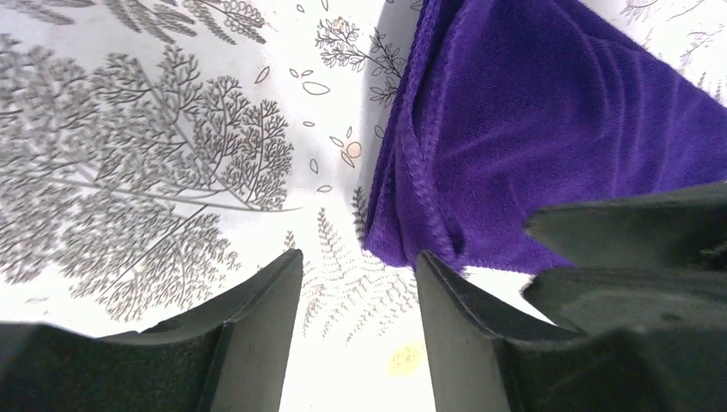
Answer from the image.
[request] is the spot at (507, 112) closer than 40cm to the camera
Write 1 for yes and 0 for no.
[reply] 1
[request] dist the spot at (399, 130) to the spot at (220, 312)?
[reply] Close to 10.1cm.
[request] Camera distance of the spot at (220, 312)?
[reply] The camera is 8.4cm from the spot at (220, 312).
